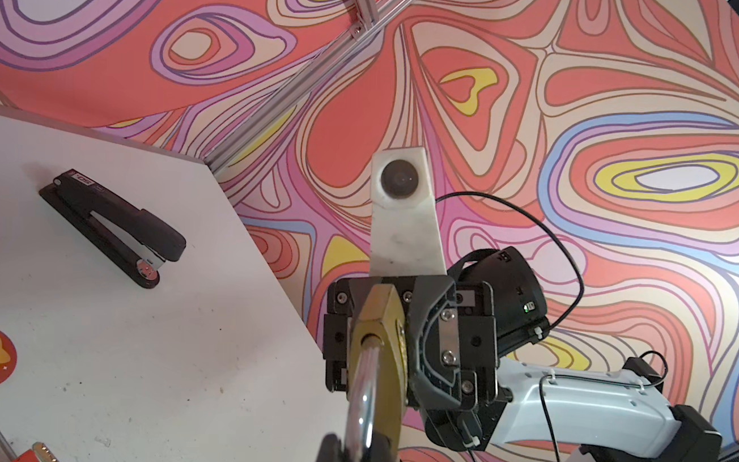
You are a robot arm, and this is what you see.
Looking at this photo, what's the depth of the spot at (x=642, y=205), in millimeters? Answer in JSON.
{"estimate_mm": 727}
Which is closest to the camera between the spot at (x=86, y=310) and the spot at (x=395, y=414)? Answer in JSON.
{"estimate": "spot at (x=395, y=414)"}
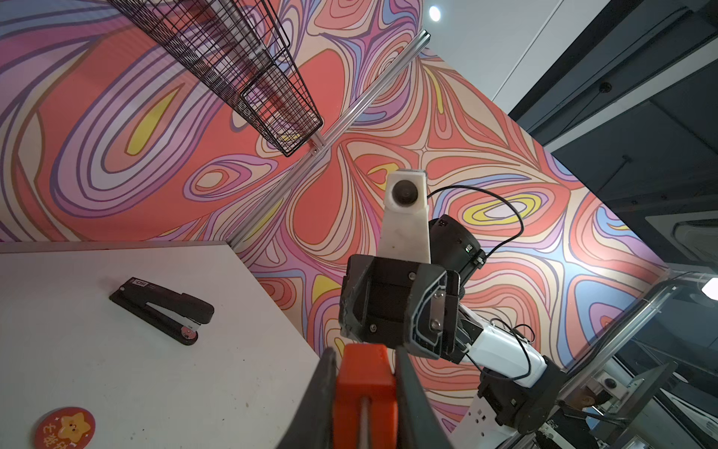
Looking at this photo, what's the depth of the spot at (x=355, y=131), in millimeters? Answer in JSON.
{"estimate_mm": 882}
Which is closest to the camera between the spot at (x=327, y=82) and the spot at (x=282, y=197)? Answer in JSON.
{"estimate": "spot at (x=327, y=82)"}
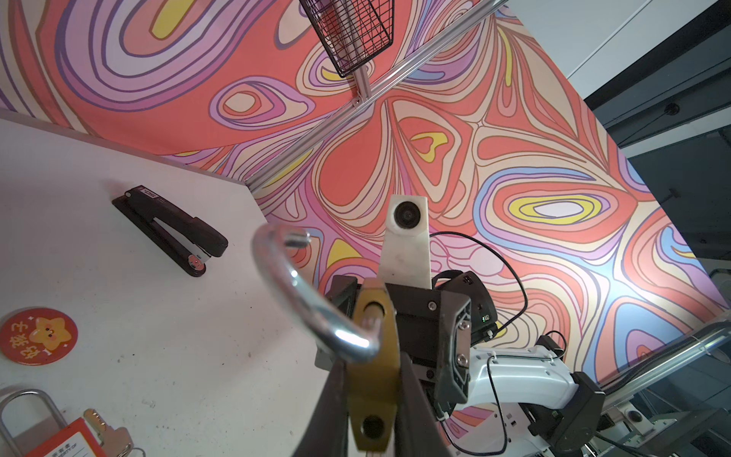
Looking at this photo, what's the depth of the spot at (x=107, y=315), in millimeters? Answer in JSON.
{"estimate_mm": 286}
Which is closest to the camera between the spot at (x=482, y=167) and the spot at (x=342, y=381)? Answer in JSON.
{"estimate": "spot at (x=342, y=381)"}
